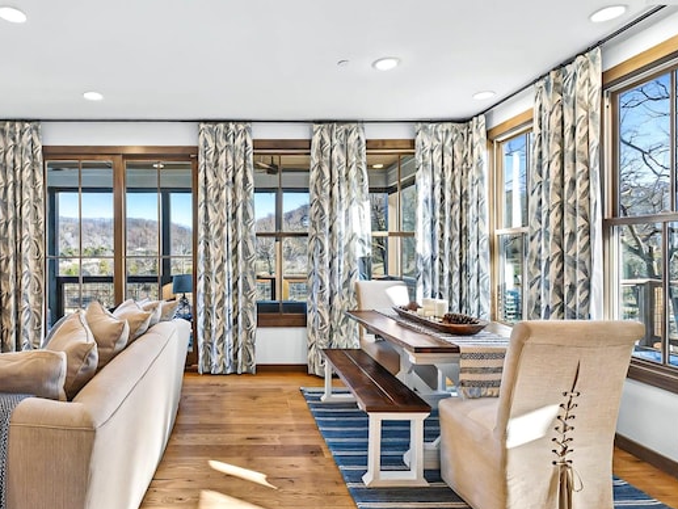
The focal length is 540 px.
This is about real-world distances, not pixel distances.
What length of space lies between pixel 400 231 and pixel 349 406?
2164 mm

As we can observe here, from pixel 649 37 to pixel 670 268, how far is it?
135 centimetres

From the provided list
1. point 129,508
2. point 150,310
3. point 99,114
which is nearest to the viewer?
point 129,508

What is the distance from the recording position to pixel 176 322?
3997 millimetres

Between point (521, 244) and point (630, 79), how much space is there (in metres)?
1.79

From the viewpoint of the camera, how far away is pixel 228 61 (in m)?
3.71

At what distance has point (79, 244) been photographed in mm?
5521

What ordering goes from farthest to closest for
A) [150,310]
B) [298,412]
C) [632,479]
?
[298,412] > [150,310] > [632,479]

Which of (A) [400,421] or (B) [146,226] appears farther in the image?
(B) [146,226]

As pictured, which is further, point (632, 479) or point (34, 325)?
point (34, 325)

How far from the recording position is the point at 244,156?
5493 millimetres

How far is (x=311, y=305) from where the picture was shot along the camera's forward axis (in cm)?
556

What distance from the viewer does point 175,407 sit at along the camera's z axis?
151 inches

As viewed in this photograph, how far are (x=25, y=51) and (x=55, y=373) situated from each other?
8.75 feet

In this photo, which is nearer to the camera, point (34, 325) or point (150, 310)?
point (150, 310)

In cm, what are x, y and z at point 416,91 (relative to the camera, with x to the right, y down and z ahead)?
(65, -137, 454)

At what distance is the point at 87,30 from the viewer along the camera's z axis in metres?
3.16

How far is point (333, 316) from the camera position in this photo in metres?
5.52

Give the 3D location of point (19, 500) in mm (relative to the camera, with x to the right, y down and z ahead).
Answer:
(-967, 743, 1611)

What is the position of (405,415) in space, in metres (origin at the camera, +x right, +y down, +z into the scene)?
(0.34, 0.83, 2.79)

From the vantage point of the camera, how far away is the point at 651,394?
3234mm

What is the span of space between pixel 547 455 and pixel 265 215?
408cm

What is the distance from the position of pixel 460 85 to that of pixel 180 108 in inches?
99.9
